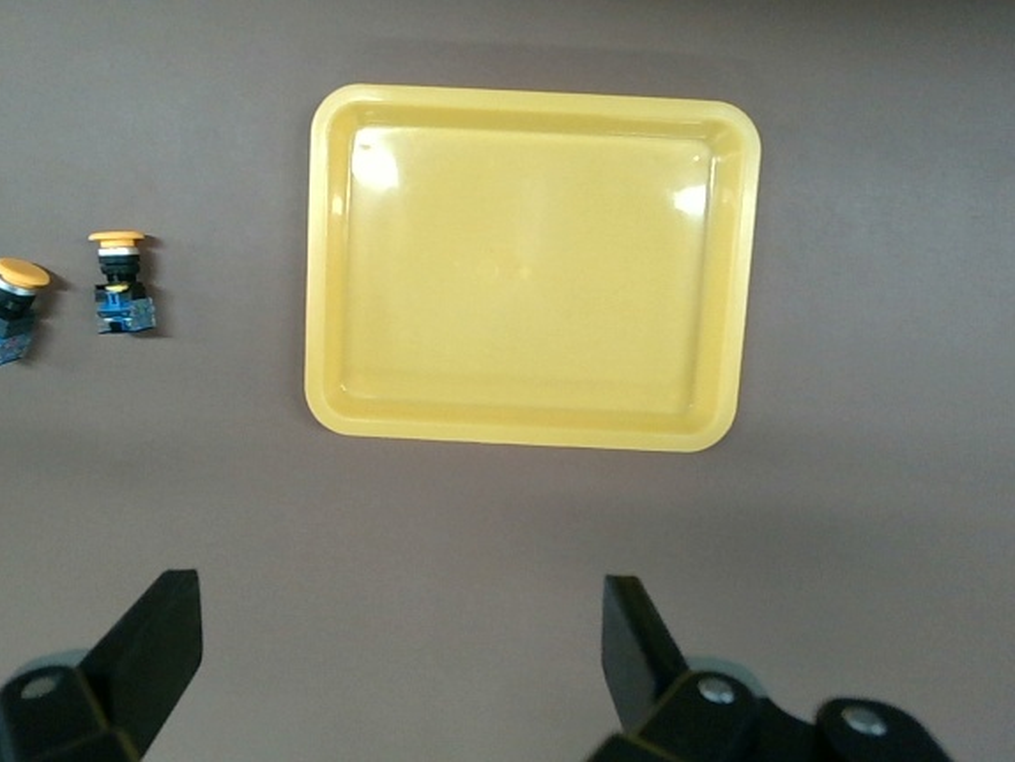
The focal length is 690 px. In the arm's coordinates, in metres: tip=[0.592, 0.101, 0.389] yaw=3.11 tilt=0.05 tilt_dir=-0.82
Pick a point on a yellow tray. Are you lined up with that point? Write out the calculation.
Yellow tray: at (529, 259)
Spot straight below the gripper: (451, 373)
Gap right in the picture ≈ 0.063 m
Gap up in the picture ≈ 0.091 m
Picture right, in the arm's axes = (cos(yaw), sin(yaw)) = (cos(3.11), sin(3.11)) = (-1.000, 0.032)
Picture up, in the arm's axes = (-sin(yaw), cos(yaw)) = (-0.032, -1.000)
Move = gap right · picture right + gap up · picture up = 0.063 · (-1.000, 0.032) + 0.091 · (-0.032, -1.000) = (-0.066, -0.089) m
Target = tip + move = (0.592, 0.101) + (-0.066, -0.089) = (0.526, 0.012) m
Length of the move = √((-0.066)² + (-0.089)²) = 0.111 m
Lined up (within 0.02 m)? 0.111 ≥ 0.02, so no
